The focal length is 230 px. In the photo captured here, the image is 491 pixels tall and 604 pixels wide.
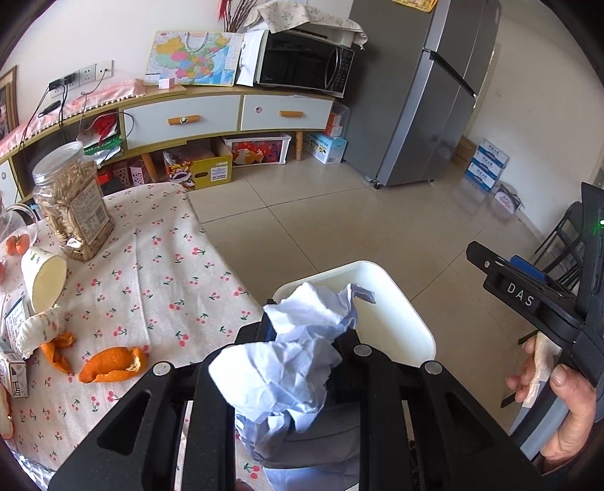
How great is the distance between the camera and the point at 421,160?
3.900 ft

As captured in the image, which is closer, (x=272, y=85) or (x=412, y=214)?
(x=272, y=85)

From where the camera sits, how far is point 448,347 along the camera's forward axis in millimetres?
608

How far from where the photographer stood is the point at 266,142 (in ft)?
3.436

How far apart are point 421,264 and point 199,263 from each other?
0.858m

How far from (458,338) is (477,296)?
12.04 inches

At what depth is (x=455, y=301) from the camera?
754 millimetres

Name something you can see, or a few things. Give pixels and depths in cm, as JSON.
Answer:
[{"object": "paper", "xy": [298, 363], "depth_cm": 6.6}, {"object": "tablecloth", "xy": [170, 272], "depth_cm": 26.3}]

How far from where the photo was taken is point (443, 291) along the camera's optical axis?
0.777 meters

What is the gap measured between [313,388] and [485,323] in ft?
3.406

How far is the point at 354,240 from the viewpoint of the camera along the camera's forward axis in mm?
874

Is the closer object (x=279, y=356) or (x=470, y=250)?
(x=279, y=356)

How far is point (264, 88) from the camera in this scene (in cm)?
81.8

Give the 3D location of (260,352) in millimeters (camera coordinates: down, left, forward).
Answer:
(31, 11, 66)

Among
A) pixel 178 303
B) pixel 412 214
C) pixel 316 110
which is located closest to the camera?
pixel 178 303

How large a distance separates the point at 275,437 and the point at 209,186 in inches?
38.89

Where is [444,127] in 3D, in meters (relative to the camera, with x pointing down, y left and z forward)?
(-0.754, -0.900, 1.067)

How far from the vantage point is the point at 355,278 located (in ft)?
1.380
